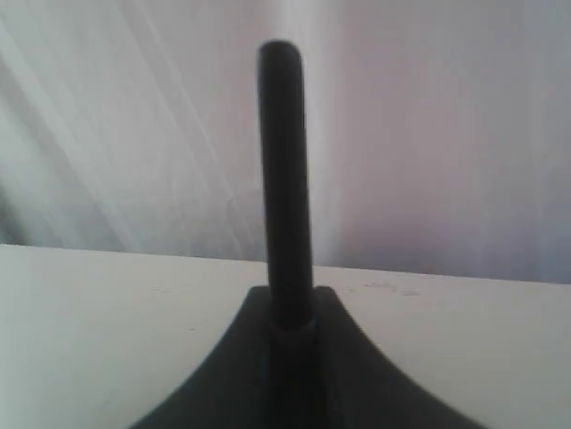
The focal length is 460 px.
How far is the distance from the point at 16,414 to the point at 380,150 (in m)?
0.613

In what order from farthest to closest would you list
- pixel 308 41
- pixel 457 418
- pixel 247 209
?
pixel 247 209, pixel 308 41, pixel 457 418

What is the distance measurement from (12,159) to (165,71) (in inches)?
23.47

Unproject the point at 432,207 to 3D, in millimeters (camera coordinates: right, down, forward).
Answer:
(207, -10, 657)

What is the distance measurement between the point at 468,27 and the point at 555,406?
38.0 cm

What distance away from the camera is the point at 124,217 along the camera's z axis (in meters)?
1.037

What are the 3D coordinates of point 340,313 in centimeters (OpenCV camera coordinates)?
(1.2, 2.2, 10.5)

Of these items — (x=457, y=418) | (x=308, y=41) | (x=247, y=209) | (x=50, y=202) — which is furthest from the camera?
(x=50, y=202)

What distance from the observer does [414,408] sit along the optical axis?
0.069 metres

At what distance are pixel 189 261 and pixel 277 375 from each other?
73.0 centimetres

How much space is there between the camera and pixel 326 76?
597mm

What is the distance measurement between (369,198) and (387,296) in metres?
0.160

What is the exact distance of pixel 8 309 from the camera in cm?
87.2

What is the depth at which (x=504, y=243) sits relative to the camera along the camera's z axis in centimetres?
64.5

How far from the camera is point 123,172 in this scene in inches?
36.52

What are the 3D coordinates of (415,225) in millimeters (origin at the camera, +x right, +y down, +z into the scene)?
(193, 16, 691)

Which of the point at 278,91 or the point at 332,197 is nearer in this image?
the point at 278,91

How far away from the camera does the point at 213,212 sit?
34.79 inches

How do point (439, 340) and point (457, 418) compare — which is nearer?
point (457, 418)

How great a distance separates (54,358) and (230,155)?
41.1 cm

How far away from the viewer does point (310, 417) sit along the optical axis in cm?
10.0

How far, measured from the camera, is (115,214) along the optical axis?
104.2cm

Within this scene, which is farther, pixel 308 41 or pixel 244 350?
pixel 308 41
